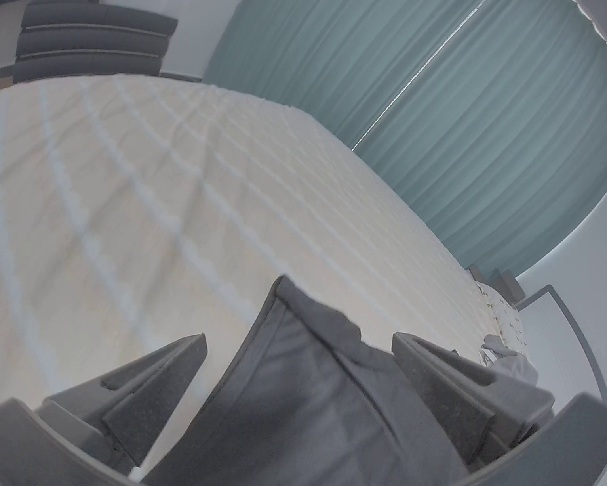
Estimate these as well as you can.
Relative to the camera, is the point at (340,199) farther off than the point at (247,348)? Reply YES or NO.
YES.
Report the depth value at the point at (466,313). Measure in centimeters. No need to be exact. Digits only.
61
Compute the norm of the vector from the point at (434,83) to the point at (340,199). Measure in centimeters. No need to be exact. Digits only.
131
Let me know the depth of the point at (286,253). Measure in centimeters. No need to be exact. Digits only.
27
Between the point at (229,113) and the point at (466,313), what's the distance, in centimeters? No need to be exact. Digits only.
99
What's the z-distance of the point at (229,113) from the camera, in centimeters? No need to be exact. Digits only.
46
